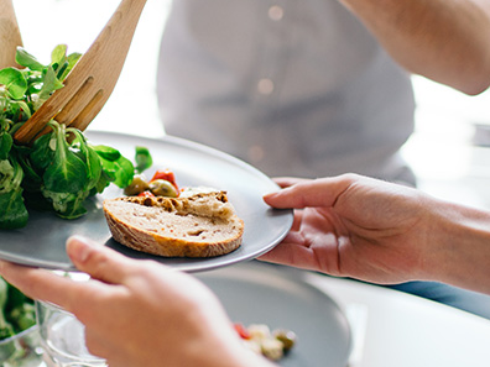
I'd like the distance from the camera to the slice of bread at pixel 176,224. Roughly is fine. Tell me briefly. I'd say 84 centimeters.
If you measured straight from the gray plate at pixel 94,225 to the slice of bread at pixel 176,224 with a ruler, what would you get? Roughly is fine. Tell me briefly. About 6 centimeters.
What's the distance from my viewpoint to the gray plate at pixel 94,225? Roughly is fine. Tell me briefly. The gray plate at pixel 94,225 sits about 85 centimeters away.
